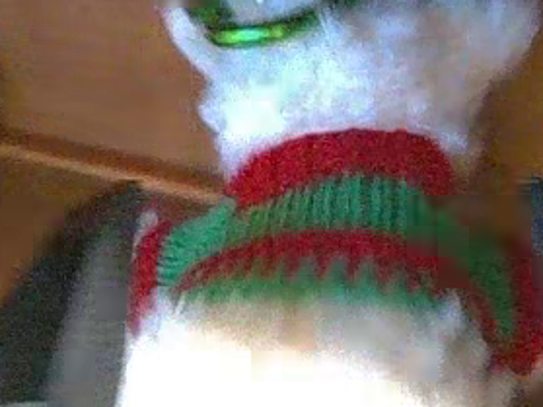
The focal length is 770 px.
[request] Length of the straight line joining the spot at (8, 351) and the point located at (341, 221)? In inches, please. Return JSON.
[reply] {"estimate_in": 2.9}
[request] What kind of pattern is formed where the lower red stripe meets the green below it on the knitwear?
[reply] Zigzag
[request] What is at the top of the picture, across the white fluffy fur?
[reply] A shiny green band
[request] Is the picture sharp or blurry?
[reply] The picture is blurry and grainy.
[request] Compute the depth of the spot at (47, 302) in camera coordinates. In inches, please. Return JSON.
[reply] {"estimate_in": 3.4}
[request] Please report the distance between the lens and the point located at (341, 221). In inches, please. Return JSON.
[reply] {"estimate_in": 5.5}
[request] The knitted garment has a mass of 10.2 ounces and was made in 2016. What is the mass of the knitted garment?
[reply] The knitted garment has a mass of 10.2 ounces.
[request] what is distance of the spot at (51, 261) to the camera
In inches, please. Return JSON.
[reply] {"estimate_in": 3.6}
